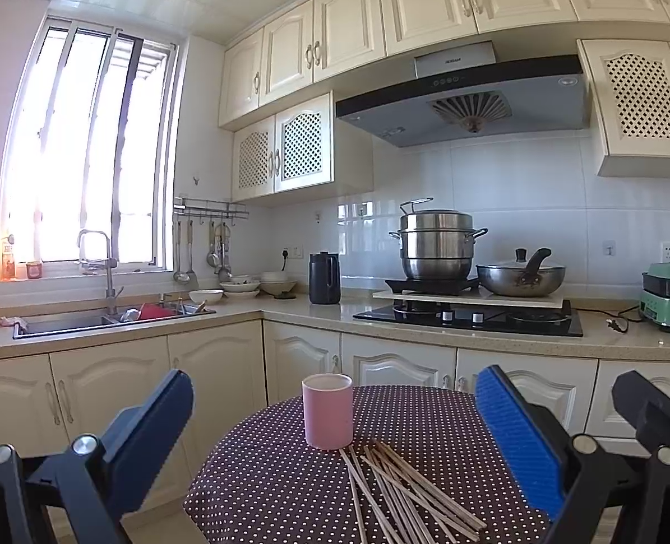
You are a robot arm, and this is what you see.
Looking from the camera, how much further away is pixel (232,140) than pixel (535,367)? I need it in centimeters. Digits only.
114.1

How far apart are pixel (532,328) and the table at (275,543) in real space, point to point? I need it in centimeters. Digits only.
89.3

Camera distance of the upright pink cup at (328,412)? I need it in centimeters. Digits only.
50.6

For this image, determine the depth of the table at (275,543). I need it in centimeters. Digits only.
28.9

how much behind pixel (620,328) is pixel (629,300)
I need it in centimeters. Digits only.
24.4

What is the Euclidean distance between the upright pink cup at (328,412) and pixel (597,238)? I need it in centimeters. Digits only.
123.2

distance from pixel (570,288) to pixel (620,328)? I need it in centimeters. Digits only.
44.0

